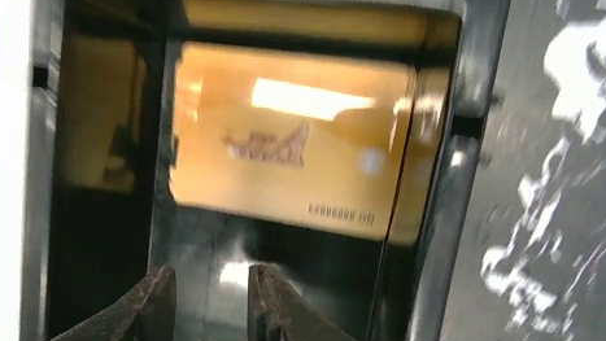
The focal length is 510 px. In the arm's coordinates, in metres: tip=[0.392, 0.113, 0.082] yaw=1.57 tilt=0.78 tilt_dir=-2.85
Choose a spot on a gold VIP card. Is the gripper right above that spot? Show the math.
Gold VIP card: pixel (291, 139)
Spot straight below the gripper: (256, 236)
Gap right in the image: about 0.014 m
Gap up in the image: about 0.040 m
Image right, in the arm's axes = (cos(yaw), sin(yaw)) = (cos(1.57), sin(1.57)) = (0.001, 1.000)
Image up, in the arm's axes = (-sin(yaw), cos(yaw)) = (-1.000, 0.001)
Move = gap right * image right + gap up * image up = 0.014 * (0.001, 1.000) + 0.040 * (-1.000, 0.001) = (-0.040, 0.014) m
Target = tip + move = (0.392, 0.113) + (-0.040, 0.014) = (0.352, 0.127) m
Length of the move = sqrt((-0.040)^2 + 0.014^2) = 0.042 m
Lined up (within 0.02 m)? 0.042 >= 0.02, so no
